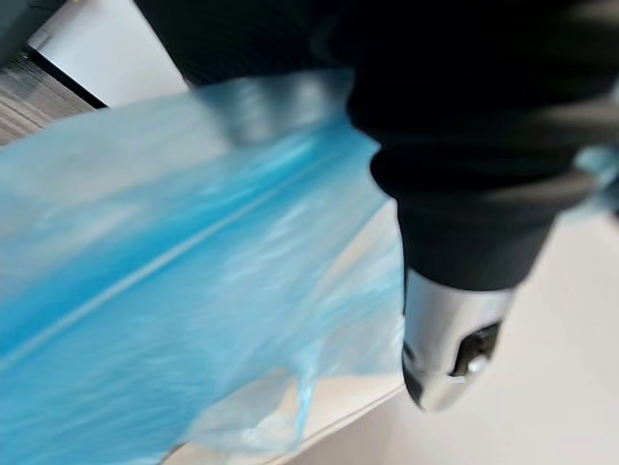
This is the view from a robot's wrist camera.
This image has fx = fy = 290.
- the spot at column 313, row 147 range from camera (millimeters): 104
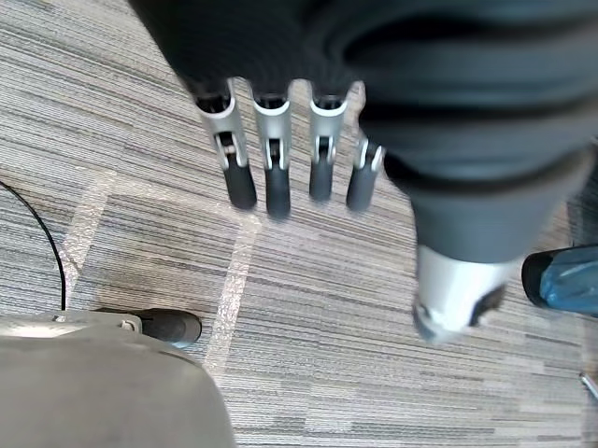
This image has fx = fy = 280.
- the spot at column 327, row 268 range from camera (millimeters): 637
